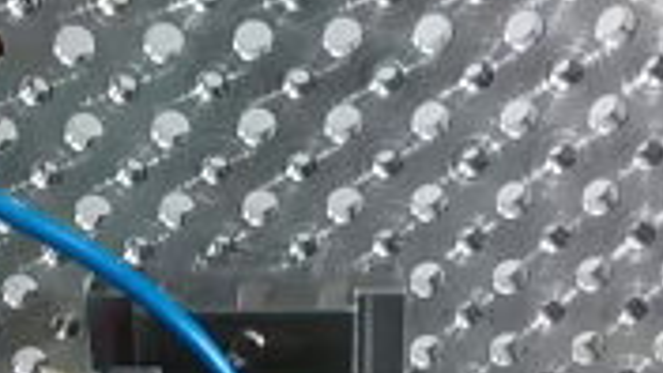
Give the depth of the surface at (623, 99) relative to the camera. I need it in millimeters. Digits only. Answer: 264
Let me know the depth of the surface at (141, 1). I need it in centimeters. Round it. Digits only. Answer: 25
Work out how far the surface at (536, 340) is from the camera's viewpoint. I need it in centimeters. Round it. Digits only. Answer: 28
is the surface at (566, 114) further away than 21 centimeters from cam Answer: yep
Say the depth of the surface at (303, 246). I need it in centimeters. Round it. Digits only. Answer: 27
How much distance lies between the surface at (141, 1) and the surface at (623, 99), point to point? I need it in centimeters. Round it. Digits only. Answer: 11
